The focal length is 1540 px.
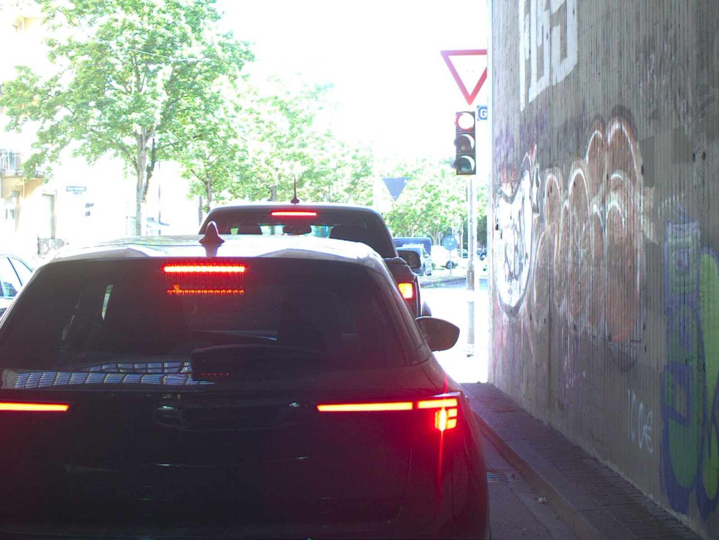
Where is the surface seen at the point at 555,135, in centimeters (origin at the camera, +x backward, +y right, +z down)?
(-1224, 156, -106)

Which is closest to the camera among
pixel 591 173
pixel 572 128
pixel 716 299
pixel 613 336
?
pixel 716 299

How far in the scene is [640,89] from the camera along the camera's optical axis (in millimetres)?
9044

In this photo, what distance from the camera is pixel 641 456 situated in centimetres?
903

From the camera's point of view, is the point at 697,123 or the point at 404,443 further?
the point at 697,123

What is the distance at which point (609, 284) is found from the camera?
10.0m

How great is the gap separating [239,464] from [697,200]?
4.00 metres

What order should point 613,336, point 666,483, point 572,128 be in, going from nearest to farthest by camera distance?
point 666,483, point 613,336, point 572,128

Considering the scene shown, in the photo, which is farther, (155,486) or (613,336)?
(613,336)

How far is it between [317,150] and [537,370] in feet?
216

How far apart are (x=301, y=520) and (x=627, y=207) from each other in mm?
5567

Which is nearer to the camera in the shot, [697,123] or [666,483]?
[697,123]

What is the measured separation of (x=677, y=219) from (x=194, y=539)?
450cm

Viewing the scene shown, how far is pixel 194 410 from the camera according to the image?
435cm

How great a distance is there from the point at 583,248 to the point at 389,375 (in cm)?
668

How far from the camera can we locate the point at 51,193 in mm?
65350

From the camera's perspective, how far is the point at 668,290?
830cm

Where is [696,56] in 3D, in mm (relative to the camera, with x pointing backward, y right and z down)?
(-7599, 1662, -1047)

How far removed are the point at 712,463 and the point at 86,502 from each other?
3956 mm

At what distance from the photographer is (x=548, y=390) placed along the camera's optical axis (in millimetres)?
12703

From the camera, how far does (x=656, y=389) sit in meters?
8.59

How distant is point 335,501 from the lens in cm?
438

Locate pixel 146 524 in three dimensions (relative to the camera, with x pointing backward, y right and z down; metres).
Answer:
(-4.34, -0.60, 0.71)
